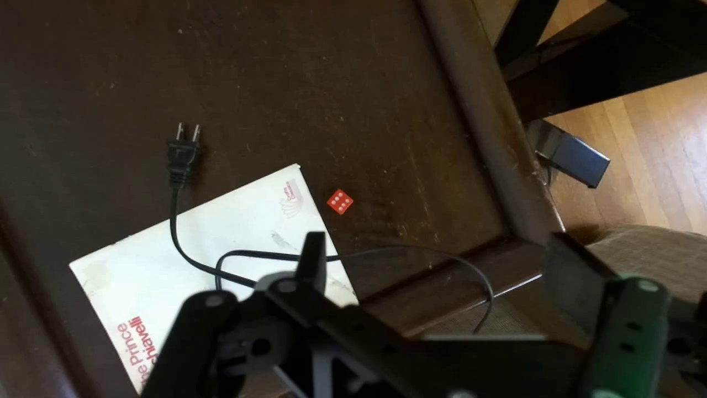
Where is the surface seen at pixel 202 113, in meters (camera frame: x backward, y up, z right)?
(-0.321, 0.070, -0.122)

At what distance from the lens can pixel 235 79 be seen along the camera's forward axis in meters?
0.322

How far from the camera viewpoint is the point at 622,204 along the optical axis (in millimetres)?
1031

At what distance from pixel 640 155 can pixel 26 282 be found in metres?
1.221

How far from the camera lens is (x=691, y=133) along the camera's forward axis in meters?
1.033

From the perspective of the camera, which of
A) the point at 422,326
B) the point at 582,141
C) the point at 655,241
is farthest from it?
the point at 582,141

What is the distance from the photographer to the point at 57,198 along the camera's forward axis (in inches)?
12.50

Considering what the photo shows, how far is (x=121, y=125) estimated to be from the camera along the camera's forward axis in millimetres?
318

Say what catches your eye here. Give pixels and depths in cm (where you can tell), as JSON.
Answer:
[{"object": "die", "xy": [339, 202], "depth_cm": 32.8}, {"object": "cord", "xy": [265, 254]}, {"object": "white book", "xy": [161, 276], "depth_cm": 32.3}]

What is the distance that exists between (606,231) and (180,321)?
1152mm

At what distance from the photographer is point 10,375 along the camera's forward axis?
30.4 cm

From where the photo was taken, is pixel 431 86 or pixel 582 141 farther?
pixel 582 141

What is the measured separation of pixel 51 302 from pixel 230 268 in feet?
0.462

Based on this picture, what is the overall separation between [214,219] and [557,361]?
284mm

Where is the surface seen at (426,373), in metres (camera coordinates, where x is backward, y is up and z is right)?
(-0.074, -0.032, 0.013)

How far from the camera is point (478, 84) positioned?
31.5cm

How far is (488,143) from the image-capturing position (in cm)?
32.4

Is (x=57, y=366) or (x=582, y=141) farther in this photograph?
(x=582, y=141)
